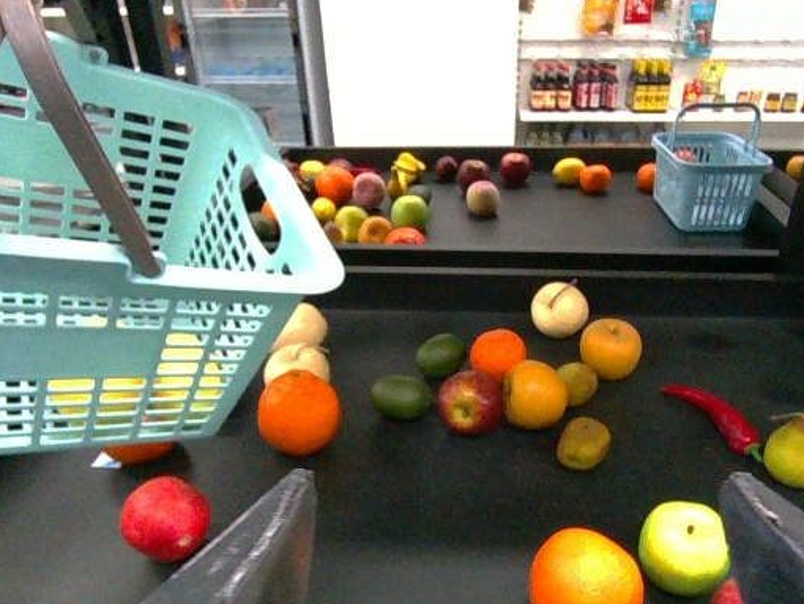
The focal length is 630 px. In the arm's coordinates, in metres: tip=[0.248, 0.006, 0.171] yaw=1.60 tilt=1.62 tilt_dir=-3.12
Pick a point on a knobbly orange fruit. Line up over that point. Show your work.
Knobbly orange fruit: pixel (585, 584)
Spot straight below the gripper: below the picture
Offset right in the picture: about 0.082 m
Offset up in the picture: about 0.286 m
Picture right, in the arm's axes = (cos(yaw), sin(yaw)) = (cos(1.60), sin(1.60)) = (-0.029, 1.000)
Picture up, in the arm's axes = (-sin(yaw), cos(yaw)) = (-1.000, -0.029)
Move = offset right * picture right + offset up * picture up = 0.082 * (-0.029, 1.000) + 0.286 * (-1.000, -0.029) = (-0.288, 0.074) m
New position = tip + move = (0.248, 0.006) + (-0.288, 0.074) = (-0.040, 0.080) m
Length of the move = sqrt((-0.288)^2 + 0.074^2) = 0.297 m
Lined up before the move (within 0.02 m)? 0.297 >= 0.02, so no
